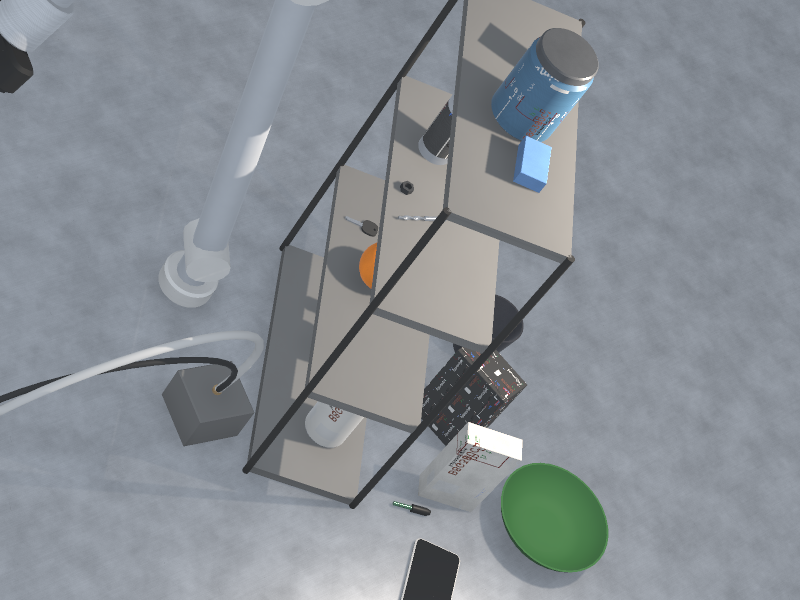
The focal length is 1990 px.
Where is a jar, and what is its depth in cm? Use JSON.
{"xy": [545, 84], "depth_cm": 238.9}
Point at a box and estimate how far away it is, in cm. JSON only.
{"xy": [473, 396], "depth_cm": 291.8}
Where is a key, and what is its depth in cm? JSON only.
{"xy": [365, 226], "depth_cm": 286.1}
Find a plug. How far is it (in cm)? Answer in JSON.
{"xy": [414, 508], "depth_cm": 290.0}
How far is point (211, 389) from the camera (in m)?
2.783
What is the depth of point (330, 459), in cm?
287.8
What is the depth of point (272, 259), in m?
3.058
